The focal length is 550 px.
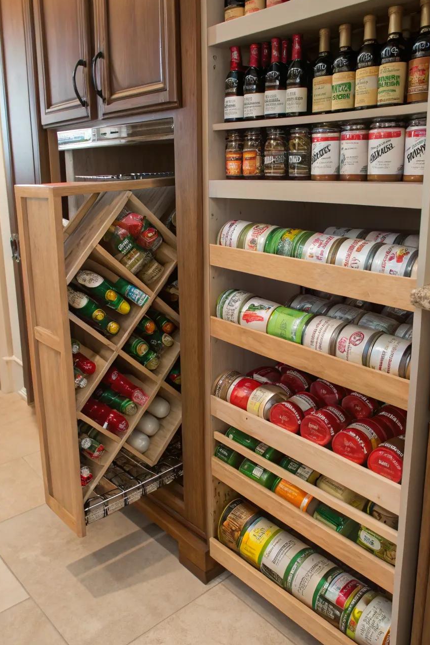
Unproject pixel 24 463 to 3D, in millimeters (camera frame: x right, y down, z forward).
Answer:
(-846, 628, 2463)

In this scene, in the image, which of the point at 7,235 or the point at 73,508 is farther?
the point at 7,235

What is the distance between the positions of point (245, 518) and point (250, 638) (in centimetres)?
31

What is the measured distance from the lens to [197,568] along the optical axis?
177 cm

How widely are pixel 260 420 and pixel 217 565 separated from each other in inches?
23.7

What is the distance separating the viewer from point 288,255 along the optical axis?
1.33 meters

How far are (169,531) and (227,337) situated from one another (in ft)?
2.51

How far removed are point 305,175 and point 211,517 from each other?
1.07 m

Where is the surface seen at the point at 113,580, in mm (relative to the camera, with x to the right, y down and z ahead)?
(-324, 826, 1772)

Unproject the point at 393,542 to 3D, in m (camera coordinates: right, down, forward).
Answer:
(0.38, 0.47, 1.18)

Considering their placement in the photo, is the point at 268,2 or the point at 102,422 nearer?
the point at 268,2

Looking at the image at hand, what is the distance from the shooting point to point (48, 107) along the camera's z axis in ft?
6.85

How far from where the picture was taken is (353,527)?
1360mm

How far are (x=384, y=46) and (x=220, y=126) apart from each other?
47 cm

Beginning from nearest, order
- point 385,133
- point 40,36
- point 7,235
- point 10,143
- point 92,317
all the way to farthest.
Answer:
point 385,133
point 92,317
point 40,36
point 10,143
point 7,235

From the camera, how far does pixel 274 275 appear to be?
1.35 meters

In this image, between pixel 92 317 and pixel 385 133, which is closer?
pixel 385 133

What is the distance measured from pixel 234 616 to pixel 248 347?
31.9 inches

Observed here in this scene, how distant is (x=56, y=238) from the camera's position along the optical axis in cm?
141

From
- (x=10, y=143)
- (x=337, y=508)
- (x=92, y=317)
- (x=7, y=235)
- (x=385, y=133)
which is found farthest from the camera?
(x=7, y=235)

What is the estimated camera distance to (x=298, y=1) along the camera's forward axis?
1.17 m

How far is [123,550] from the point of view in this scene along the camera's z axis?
1.90m

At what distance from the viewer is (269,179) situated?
1.37 meters
